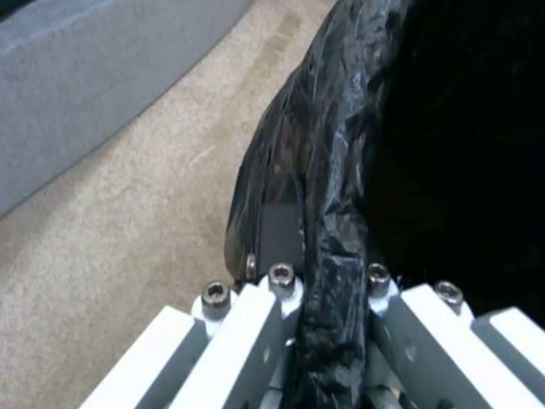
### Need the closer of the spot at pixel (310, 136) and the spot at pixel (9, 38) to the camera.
spot at pixel (310, 136)

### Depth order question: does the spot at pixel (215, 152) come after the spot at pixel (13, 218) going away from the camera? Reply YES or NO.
YES

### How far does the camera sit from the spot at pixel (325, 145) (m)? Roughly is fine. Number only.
0.10

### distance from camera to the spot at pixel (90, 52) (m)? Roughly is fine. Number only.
0.44

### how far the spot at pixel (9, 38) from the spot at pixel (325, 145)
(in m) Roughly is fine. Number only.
0.41

